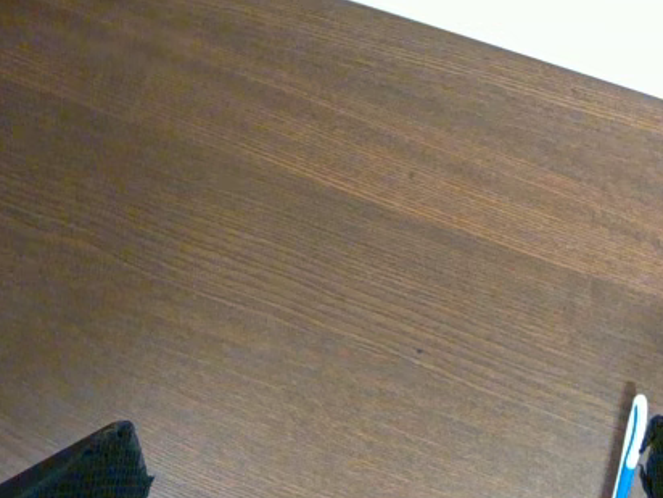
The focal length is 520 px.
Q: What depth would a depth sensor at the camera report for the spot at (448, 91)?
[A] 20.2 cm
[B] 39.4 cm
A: [B] 39.4 cm
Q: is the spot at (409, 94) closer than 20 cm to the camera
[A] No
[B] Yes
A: [A] No
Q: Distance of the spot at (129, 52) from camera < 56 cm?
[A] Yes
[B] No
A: [A] Yes
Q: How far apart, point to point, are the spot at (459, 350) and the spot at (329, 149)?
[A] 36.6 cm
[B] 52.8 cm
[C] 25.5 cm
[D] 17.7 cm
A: [D] 17.7 cm
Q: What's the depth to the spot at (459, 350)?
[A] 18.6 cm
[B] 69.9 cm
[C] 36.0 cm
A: [C] 36.0 cm
